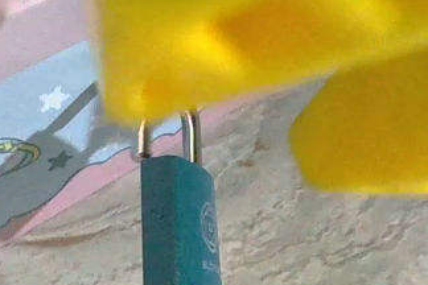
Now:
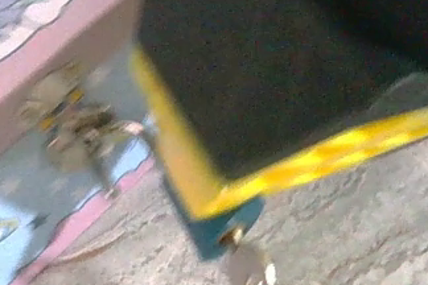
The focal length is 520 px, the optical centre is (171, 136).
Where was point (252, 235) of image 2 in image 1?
[268, 268]
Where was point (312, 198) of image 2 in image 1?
[344, 243]
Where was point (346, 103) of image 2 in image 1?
moved
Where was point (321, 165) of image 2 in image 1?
moved
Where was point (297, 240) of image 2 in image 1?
out of view
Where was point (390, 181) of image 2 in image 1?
out of view
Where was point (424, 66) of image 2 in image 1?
moved
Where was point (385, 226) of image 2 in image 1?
out of view
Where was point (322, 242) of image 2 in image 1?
out of view
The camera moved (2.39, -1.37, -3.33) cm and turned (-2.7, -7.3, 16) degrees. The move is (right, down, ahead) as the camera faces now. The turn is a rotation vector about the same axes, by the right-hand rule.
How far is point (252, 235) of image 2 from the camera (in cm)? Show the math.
In image 1: (268, 268)
Lens distortion: small
Without the rotation = (268, 268) rotated by (2.7, 7.3, -16) degrees = (367, 205)
Shift in x = 367 − 252 = 115 px
Pixels from centre = 367 − 171 = 196 px
Depth = (focal length × move right − pixels from centre × move ahead) / shift = (520 × 2.39 − 196 × (-3.33)) / 115 = (1242.8 − (-652.68)) / 115 = 1895.48 / 115 = 16.5 cm
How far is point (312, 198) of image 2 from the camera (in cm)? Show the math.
In image 1: (344, 243)
Lens distortion: small
Without the rotation = (344, 243) rotated by (2.7, 7.3, -16) degrees = (440, 160)
Shift in x = 440 − 312 = 128 px
Pixels from centre = 440 − 171 = 269 px
Depth = (focal length × move right − pixels from centre × move ahead) / shift = (520 × 2.39 − 269 × (-3.33)) / 128 = (1242.8 − (-895.77)) / 128 = 2138.57 / 128 = 16.7 cm
